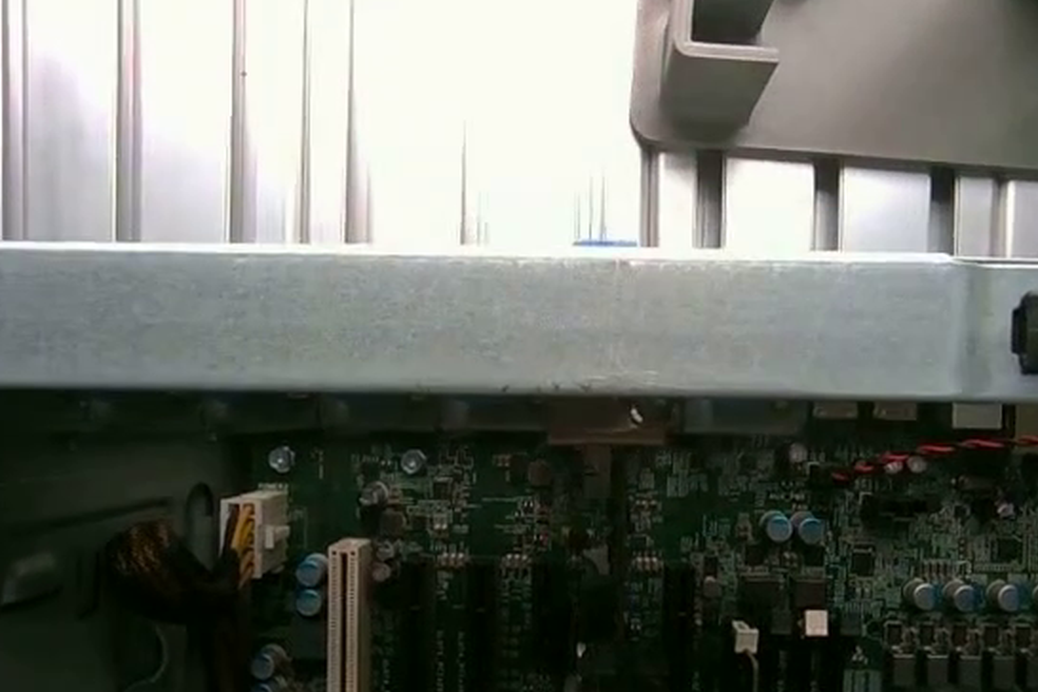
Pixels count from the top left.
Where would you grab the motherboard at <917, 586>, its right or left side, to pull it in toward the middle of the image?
Left.

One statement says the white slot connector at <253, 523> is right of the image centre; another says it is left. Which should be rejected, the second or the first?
The first.

